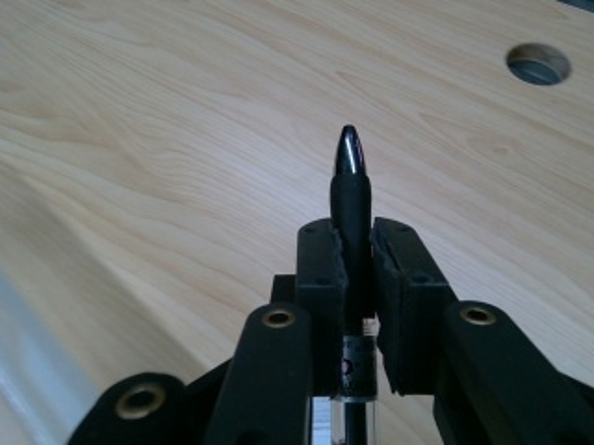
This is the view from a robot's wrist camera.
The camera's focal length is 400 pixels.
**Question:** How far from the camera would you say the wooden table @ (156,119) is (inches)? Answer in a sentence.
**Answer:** The camera sees the wooden table @ (156,119) at a depth of 12.2 in.

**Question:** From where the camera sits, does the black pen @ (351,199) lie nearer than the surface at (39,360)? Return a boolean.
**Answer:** True

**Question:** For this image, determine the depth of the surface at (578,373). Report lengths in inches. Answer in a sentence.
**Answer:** From the viewpoint of this photo, the surface at (578,373) is 7.8 in away.

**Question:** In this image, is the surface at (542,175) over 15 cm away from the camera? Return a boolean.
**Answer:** True

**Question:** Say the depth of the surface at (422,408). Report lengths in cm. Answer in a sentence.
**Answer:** The distance from the camera to the surface at (422,408) is 19.8 cm.

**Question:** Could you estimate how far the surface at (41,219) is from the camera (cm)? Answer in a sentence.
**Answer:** Seen from the camera, the surface at (41,219) lies at a depth of 27.4 cm.

